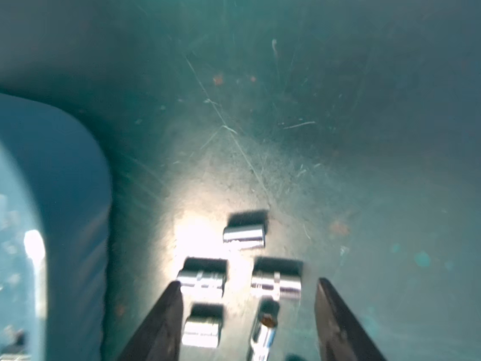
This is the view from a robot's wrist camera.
Give me the in-plane correction for aiming the gripper at the storage box at pixel (72,180). Report lengths in centimeters. Positive means right and down. -6.9, -2.4
How far must I push the gripper forward so the fingertips line up with the sockets at pixel (243,234)? Report lengths in centimeters. 5.1
What's the approach-axis offset to the storage box at pixel (72,180) from the fingertips? Report lengths in centimeters. 3.4
